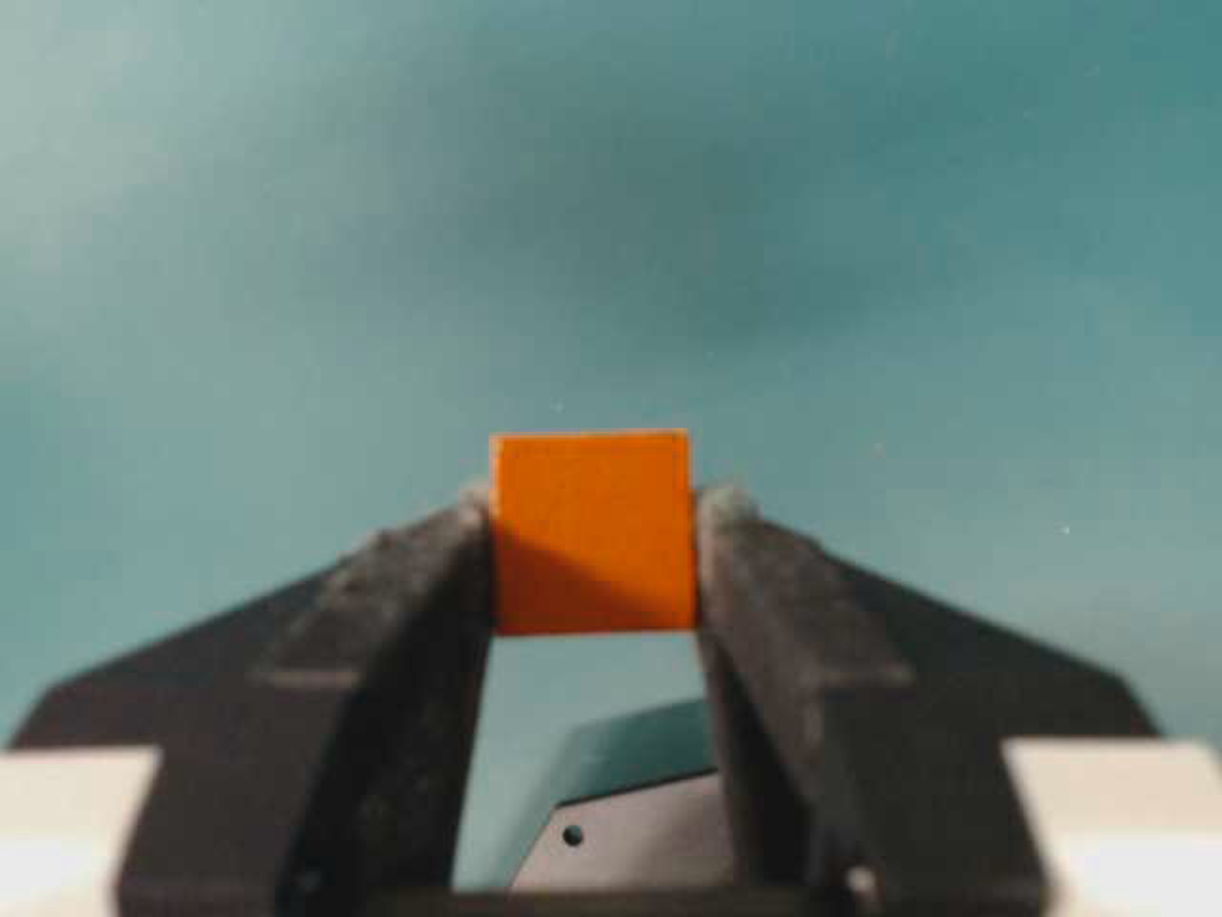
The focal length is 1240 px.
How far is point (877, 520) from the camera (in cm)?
30.4
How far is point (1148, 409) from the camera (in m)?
0.296
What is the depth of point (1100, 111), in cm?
30.0
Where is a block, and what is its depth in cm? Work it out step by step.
Position in the image: (594, 533)
Edges: (495, 537), (694, 530)
Size in pixels = sqrt((694 - 495)**2 + (537 - 530)**2) = 199 px
True size ~ 2.3 cm
Distance = focal length * true size / size in pixels = 1240 * 2.3 / 199 = 14.3 cm
